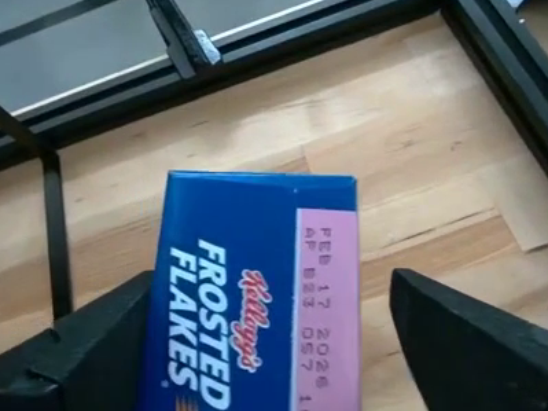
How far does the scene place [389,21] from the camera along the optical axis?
267mm

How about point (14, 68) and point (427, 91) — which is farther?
point (14, 68)

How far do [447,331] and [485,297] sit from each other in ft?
0.43

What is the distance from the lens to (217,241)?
0.09m

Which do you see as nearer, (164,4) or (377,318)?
(377,318)

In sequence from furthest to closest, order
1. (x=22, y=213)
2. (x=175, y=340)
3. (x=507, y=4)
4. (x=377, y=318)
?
1. (x=22, y=213)
2. (x=507, y=4)
3. (x=377, y=318)
4. (x=175, y=340)

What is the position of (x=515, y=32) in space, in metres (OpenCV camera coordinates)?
(0.118, -0.085, 0.228)

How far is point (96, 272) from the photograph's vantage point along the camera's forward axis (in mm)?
233

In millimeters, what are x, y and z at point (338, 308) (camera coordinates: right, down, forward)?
(13, 21, 91)

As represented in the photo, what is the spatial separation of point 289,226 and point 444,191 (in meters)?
0.15

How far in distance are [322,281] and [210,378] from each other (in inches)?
1.14

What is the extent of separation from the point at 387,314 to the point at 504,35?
0.15m

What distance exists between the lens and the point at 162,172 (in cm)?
25.2

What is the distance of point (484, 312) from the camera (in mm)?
82

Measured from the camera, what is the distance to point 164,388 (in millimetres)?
84

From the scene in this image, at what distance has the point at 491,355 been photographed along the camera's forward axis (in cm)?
7.2

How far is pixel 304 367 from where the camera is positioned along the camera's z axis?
0.09 metres

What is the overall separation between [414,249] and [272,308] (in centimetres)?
14.1

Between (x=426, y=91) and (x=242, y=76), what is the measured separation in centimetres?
10.4

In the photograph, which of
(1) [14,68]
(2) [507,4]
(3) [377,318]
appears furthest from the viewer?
(1) [14,68]

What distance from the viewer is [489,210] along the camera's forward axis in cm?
21.4

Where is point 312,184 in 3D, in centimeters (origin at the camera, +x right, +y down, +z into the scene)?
(0.8, -0.5, 10.0)

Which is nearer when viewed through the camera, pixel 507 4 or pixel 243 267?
pixel 243 267
